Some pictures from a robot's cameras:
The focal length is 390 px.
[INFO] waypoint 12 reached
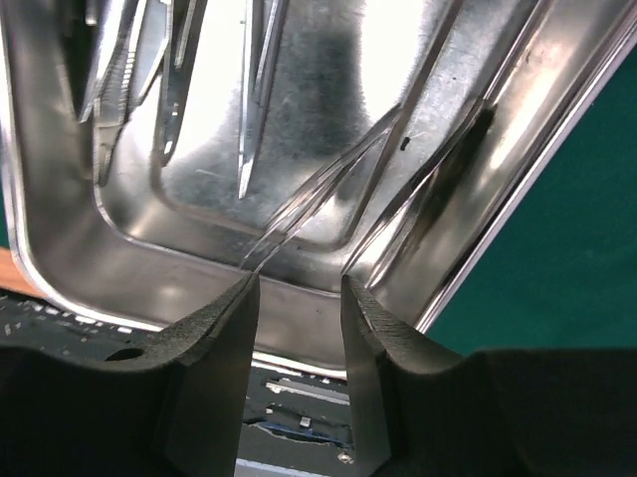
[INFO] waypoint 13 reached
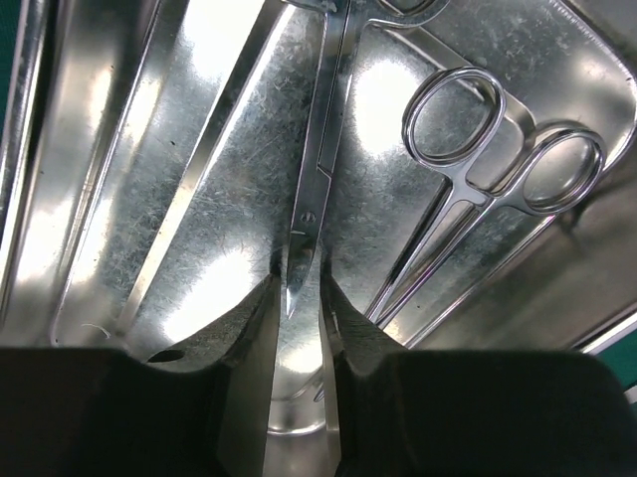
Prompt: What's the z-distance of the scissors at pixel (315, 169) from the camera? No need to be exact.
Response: 126 millimeters

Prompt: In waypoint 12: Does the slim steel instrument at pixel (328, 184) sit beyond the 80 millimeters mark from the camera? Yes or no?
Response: yes

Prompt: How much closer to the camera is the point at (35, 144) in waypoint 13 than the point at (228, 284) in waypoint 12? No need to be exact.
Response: 74 millimeters

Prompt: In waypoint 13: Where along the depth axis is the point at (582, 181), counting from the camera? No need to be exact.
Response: 129 millimeters

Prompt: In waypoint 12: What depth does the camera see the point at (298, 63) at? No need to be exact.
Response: 141 millimeters

